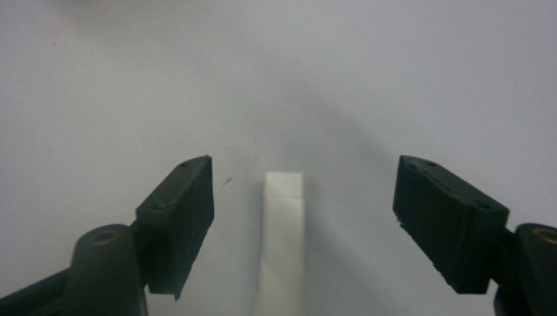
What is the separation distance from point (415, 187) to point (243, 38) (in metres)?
0.134

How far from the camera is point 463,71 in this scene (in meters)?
0.169

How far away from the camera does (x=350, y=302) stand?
5.29 inches

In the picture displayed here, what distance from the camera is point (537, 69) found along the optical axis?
17.0 centimetres

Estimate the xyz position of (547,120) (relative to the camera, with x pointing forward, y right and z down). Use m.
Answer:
(0.162, 0.153, -0.021)

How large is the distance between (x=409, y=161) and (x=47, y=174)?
6.84 inches

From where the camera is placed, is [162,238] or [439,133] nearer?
[162,238]

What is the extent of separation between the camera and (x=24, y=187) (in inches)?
5.80

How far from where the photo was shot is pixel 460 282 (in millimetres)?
69

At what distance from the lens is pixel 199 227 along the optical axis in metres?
0.087

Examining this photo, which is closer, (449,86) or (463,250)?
(463,250)

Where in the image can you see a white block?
(283, 242)

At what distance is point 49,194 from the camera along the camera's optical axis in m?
0.147

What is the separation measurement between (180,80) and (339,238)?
0.406 feet

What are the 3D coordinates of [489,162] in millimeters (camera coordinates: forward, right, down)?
(154, 115, 3)

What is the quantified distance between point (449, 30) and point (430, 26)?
1.2 centimetres

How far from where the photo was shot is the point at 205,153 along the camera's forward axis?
0.154 metres

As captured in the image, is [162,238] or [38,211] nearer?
[162,238]
